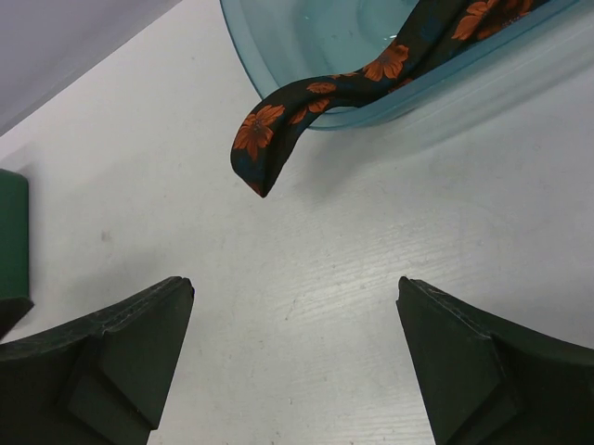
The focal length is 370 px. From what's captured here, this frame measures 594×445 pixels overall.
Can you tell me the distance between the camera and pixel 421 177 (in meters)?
0.287

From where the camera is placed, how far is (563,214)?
24.0 centimetres

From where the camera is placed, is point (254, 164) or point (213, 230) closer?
point (254, 164)

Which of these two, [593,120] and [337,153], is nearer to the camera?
[593,120]

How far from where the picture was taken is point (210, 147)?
39.7 cm

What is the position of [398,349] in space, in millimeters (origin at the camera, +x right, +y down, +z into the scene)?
(78, 97, 274)

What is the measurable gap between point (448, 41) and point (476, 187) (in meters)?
0.109

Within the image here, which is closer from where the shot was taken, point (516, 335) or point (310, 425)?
point (516, 335)

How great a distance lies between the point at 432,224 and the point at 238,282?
183mm

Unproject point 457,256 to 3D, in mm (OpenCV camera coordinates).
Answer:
(119, 26, 266)

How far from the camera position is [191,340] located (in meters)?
0.366

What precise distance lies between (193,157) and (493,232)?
1.000ft

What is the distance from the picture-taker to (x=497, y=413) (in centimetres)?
7.4

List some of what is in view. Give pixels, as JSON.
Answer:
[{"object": "dark floral tie", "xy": [316, 97]}]

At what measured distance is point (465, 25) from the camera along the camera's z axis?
0.842ft

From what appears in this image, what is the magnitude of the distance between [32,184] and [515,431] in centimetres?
66.7

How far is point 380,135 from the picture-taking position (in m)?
0.309

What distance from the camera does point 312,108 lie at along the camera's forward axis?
252 millimetres
